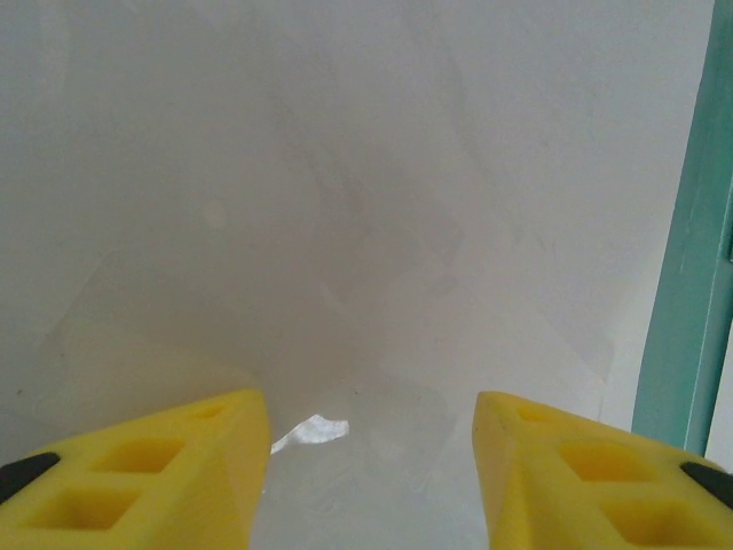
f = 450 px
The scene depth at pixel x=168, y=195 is 76 mm.
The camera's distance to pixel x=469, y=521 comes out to 129 mm.
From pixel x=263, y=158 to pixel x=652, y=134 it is 132 mm.
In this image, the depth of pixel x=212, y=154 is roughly 79 mm.
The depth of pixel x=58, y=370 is 72 mm.
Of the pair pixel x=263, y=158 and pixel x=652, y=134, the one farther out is pixel x=652, y=134.
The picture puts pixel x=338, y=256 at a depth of 95 mm.
